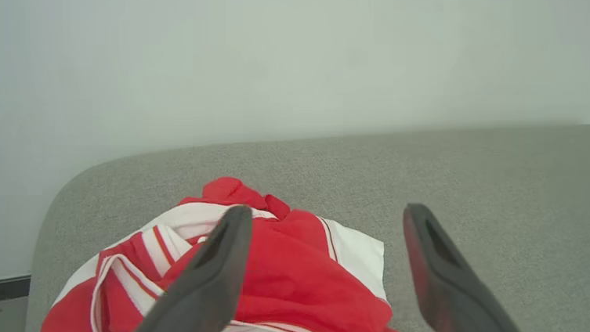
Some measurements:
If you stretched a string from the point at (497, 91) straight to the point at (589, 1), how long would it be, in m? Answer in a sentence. The actual distance between the point at (497, 91) and the point at (589, 1) is close to 0.163 meters.
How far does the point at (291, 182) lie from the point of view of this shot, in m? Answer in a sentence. In this image, the depth of the point at (291, 182) is roughly 0.401 meters.
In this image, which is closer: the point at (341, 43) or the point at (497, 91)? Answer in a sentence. Looking at the point at (341, 43) and the point at (497, 91), what sits nearer the lens is the point at (341, 43).
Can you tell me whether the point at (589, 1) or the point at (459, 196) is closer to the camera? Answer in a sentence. The point at (589, 1) and the point at (459, 196) differ in depth, and the closer of them is the point at (459, 196).
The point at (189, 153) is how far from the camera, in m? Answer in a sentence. The camera sees the point at (189, 153) at a depth of 0.434 meters.
